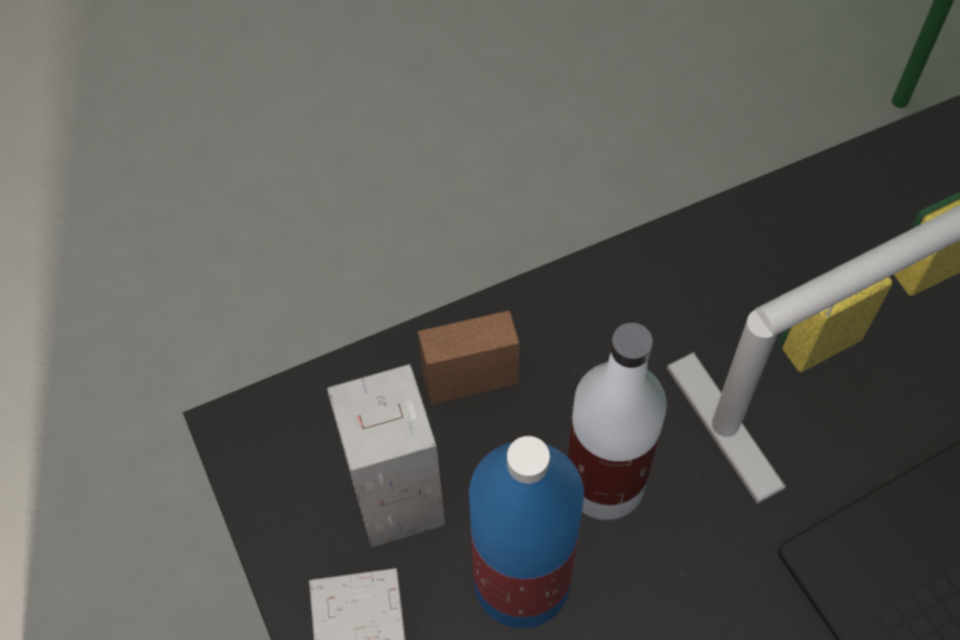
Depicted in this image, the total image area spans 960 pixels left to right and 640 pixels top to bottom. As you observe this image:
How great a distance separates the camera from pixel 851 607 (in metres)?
1.227

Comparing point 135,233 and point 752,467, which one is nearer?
point 752,467

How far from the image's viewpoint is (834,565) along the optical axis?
48.99 inches

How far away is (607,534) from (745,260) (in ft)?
1.084

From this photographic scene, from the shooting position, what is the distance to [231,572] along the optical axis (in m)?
1.937

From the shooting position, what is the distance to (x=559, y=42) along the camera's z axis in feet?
7.742

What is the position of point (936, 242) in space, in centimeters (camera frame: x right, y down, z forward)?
(38.1, -6.5, 114.3)

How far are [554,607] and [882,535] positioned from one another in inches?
12.33

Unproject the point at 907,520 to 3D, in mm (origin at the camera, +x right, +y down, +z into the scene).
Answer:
(395, 185, 1263)

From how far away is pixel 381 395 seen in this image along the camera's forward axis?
3.683ft

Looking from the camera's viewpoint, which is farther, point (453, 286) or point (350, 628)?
point (453, 286)

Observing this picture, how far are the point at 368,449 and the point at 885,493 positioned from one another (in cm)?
50.2

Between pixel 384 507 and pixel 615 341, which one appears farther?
pixel 384 507

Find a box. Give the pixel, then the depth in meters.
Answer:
(469, 357), 1.264 meters

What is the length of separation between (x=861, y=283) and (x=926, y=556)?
28.8 cm

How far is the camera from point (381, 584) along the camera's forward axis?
4.022 feet

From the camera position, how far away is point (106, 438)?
6.670ft

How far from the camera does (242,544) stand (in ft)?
4.178
